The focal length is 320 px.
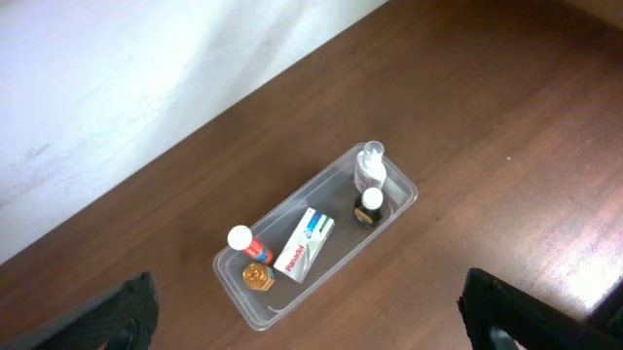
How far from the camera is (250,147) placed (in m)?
0.673

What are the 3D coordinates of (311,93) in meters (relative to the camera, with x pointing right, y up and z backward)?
(-0.002, 0.185, -0.714)

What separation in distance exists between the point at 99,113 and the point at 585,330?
64.9cm

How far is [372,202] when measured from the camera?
0.475m

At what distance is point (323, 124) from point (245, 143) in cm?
17.1

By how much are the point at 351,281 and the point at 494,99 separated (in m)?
0.476

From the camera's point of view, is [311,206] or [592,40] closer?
[311,206]

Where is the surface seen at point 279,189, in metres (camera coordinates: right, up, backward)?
(-0.065, -0.026, -0.624)

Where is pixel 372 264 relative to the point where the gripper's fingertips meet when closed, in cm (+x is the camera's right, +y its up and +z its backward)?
(10.4, -12.0, -45.0)

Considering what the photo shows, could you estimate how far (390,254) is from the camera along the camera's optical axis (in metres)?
0.549

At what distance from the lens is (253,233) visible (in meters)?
0.506

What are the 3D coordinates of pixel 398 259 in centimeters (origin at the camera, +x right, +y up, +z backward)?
(14.8, -14.4, -54.4)

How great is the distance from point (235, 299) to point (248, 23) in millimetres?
491

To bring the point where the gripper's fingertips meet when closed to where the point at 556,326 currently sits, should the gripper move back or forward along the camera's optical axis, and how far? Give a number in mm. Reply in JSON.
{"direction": "back", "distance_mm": 34}

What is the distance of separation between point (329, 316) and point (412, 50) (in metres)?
0.605

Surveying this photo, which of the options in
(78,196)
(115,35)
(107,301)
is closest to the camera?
(107,301)

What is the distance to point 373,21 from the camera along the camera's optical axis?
787mm

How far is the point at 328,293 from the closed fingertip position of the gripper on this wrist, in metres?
0.470

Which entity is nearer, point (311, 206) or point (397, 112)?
point (311, 206)

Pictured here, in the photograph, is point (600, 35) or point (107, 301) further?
point (600, 35)

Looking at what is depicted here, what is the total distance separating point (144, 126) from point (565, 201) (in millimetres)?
791

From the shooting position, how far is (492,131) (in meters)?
0.625

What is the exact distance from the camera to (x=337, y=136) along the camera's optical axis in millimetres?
660

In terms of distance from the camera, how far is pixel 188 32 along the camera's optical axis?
534 mm

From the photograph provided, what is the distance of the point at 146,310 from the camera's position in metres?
0.090

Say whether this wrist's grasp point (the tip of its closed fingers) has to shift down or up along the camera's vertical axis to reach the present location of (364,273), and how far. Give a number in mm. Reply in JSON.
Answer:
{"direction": "down", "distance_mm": 134}

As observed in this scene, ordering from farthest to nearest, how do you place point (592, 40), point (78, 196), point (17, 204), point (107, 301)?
1. point (592, 40)
2. point (78, 196)
3. point (17, 204)
4. point (107, 301)
